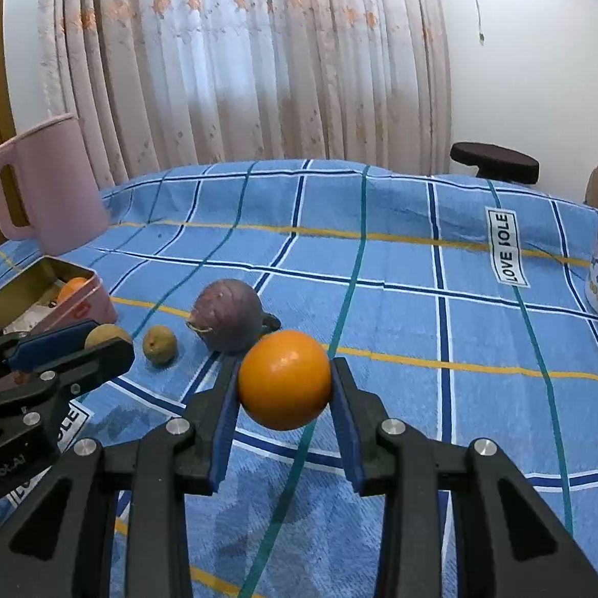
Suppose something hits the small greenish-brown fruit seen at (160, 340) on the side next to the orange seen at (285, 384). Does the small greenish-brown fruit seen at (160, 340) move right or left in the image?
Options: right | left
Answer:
left
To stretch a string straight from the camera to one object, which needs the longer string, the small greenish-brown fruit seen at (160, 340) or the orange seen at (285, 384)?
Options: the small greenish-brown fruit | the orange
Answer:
the small greenish-brown fruit
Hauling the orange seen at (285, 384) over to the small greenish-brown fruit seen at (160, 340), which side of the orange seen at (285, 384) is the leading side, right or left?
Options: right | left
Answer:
left
